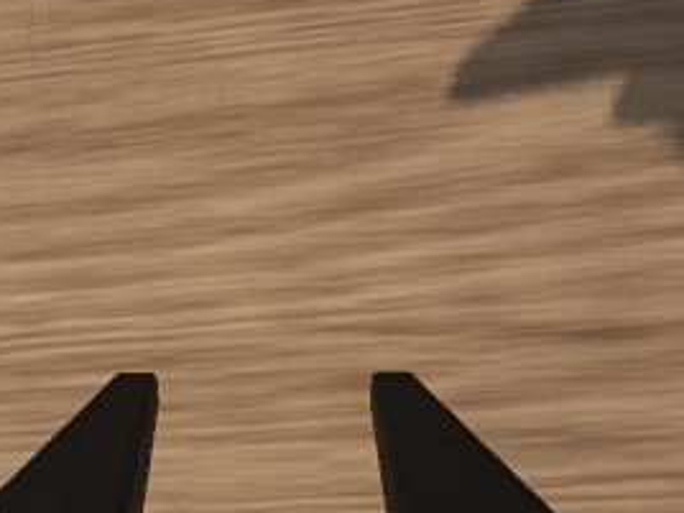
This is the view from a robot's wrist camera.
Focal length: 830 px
Tell me the distance from the viewpoint to the spot at x=447, y=190. A rough figure will do. Don't use digits.
twenty-one centimetres
Camera-to-spot at x=172, y=396 range? A rough figure will do. Don't use digits.
twenty-one centimetres
Give me the depth of the spot at x=677, y=430. A rough figure will do. Don't use digits.
twenty centimetres
Please tell me the depth of the spot at x=616, y=302 as seen from the camera. A rough figure will do. Don't use digits.
twenty-one centimetres
